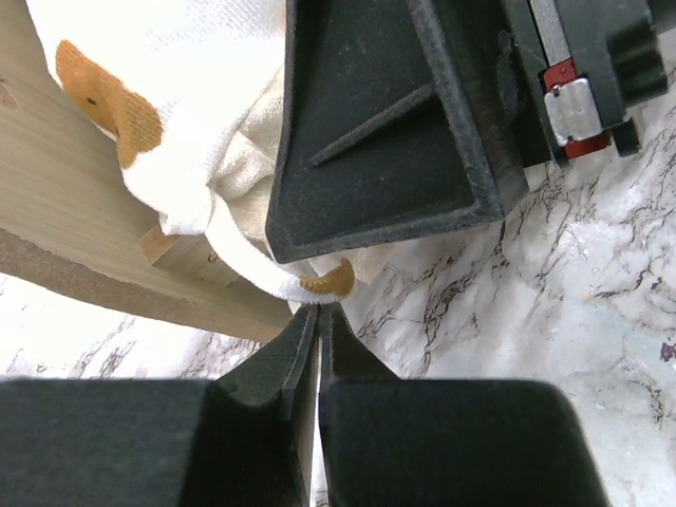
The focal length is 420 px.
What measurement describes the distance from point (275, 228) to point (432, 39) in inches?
2.95

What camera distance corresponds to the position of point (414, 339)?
0.753 feet

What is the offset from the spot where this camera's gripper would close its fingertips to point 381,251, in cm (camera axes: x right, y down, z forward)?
(2.4, -2.2, 2.5)

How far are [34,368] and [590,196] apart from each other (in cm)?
42.8

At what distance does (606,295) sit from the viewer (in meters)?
0.200

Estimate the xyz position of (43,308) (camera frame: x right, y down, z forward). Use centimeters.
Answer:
(-26.2, 4.4, 36.1)

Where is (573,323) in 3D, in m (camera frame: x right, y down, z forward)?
(0.114, 0.032, 0.202)

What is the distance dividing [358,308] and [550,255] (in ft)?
0.359

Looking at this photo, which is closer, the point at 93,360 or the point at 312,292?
the point at 312,292

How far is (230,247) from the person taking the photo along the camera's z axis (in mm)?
125

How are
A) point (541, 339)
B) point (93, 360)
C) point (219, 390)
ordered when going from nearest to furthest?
1. point (219, 390)
2. point (541, 339)
3. point (93, 360)

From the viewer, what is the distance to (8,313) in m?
0.378

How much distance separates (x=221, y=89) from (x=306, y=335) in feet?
0.251

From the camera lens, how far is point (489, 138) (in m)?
0.066

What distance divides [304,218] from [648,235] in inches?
7.16

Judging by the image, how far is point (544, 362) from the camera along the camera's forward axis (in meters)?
0.202

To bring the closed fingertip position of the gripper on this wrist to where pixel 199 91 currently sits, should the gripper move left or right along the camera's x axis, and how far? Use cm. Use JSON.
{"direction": "left", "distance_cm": 3.5}

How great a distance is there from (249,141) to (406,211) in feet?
0.204

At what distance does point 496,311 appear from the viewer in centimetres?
21.7

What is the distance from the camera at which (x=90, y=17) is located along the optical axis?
0.360ft

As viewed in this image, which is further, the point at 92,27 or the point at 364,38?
the point at 92,27

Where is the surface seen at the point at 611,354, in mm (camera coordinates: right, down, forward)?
(126, 45, 192)

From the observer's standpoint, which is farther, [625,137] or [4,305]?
[4,305]

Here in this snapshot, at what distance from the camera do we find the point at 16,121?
149 millimetres

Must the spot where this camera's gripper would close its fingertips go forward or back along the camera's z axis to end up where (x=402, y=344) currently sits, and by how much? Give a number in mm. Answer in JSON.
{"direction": "forward", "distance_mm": 82}

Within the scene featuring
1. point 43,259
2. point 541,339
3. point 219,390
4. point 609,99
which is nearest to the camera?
point 219,390

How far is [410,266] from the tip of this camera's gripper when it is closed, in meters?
0.106
